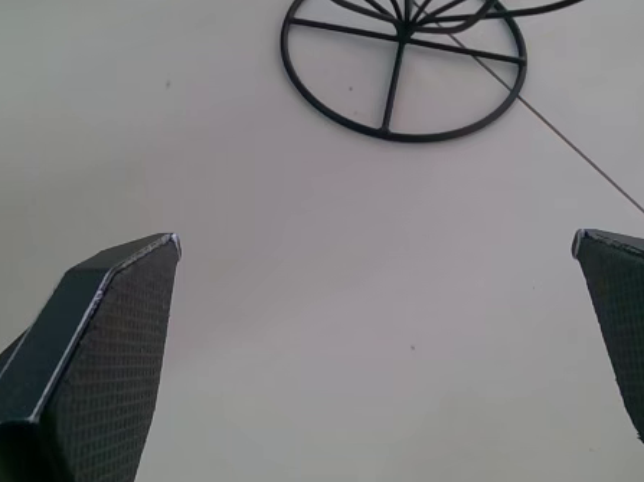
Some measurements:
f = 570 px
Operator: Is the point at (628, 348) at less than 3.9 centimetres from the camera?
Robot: No.
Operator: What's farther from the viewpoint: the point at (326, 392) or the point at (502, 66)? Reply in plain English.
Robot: I think the point at (502, 66).
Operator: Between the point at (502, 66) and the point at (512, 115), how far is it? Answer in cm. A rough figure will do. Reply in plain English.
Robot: My estimate is 3 centimetres.
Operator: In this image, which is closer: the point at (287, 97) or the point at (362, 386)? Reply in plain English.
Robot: The nearer one is the point at (362, 386).
